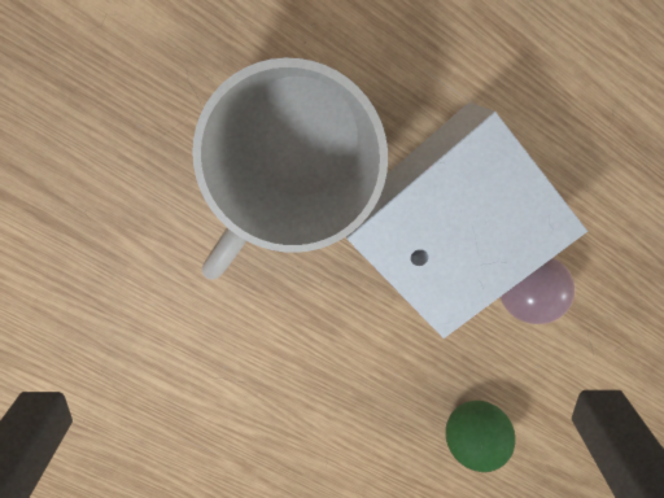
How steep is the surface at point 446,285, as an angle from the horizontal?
Roughly 0 degrees

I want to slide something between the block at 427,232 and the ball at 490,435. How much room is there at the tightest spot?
Roughly 7.1 cm

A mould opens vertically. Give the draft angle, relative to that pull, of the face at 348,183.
Roughly 10 degrees

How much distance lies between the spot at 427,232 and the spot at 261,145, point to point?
Roughly 9.8 cm

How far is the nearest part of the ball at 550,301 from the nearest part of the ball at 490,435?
Roughly 6.4 cm

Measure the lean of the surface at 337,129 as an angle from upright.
Roughly 90 degrees

